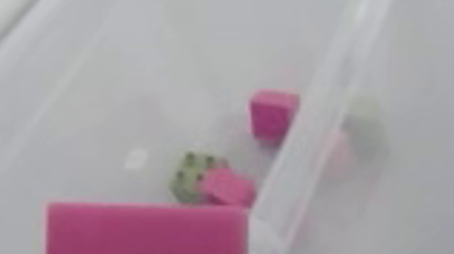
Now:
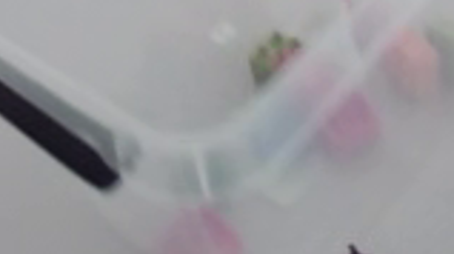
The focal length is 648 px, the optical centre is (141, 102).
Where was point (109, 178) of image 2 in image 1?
out of view
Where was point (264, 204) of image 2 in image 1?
out of view
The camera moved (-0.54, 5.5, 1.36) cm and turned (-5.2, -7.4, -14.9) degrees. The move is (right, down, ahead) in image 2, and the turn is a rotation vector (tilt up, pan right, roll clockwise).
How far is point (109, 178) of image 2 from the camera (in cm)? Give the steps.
Match in image 1: out of view, so can't triangulate
Depth ~ 20.4 cm
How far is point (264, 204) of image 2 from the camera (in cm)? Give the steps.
Match in image 1: out of view, so can't triangulate
Depth ~ 37.0 cm
